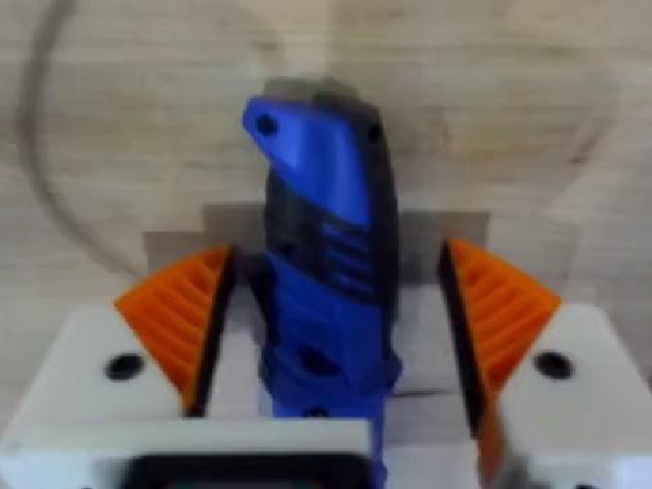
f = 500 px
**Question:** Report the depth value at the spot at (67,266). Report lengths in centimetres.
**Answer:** 20.1 cm from the camera.

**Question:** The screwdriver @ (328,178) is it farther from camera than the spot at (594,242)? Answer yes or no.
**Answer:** No.

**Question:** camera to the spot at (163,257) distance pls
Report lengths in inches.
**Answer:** That's 8.0 in.

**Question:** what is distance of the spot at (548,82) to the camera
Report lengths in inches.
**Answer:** Estimated at 7.2 in.

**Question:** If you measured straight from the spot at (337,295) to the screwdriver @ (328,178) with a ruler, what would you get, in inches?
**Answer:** Just about 1.6 in.

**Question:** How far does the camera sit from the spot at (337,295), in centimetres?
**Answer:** Looks like 17.0 cm.

